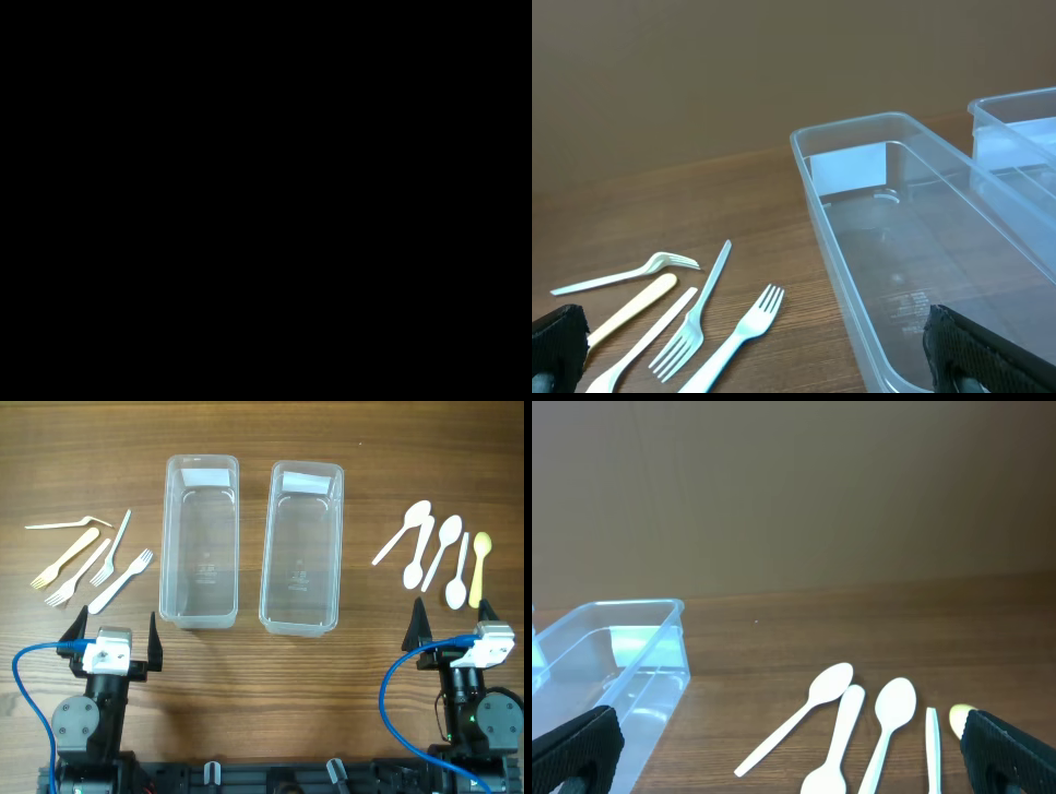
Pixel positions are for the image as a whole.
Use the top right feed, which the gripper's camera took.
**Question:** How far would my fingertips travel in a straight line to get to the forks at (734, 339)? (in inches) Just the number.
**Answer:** 8.4

